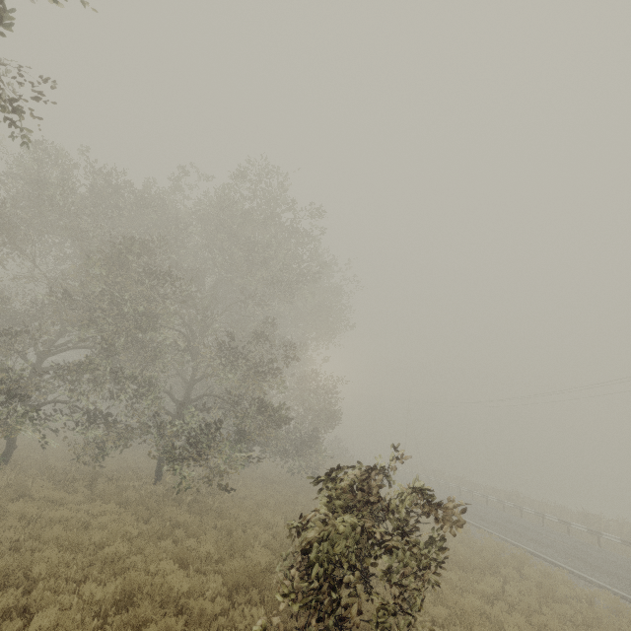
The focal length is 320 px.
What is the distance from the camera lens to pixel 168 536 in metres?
9.82

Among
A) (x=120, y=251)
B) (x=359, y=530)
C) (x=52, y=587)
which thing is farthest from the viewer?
(x=120, y=251)

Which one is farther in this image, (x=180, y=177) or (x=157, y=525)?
(x=180, y=177)

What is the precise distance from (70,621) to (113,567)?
7.64ft

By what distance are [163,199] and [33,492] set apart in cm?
1334

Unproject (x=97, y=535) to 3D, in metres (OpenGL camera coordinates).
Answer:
(-5.91, -5.96, -8.54)

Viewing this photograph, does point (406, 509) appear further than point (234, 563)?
No

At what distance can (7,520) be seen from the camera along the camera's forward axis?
28.7ft

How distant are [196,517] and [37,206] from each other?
14.3 m

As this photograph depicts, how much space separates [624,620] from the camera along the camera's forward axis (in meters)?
8.95

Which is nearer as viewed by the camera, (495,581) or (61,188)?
(495,581)

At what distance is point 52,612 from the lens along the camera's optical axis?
18.1 feet

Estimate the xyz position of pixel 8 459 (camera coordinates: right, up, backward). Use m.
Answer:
(-12.85, -6.04, -13.20)

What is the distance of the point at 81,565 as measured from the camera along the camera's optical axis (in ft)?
24.4

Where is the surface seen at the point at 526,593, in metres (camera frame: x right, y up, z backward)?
(6.92, -9.08, -10.32)

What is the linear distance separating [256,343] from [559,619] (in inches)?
529

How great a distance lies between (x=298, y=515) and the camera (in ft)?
48.1

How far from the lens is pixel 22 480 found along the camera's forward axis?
12211 mm

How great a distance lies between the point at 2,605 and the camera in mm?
5340

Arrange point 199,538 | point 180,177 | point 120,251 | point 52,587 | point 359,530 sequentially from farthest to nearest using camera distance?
point 180,177 → point 120,251 → point 199,538 → point 52,587 → point 359,530

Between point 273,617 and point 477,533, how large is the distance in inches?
682

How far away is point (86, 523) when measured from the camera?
9.87 m

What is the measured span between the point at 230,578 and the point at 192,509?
6.65m
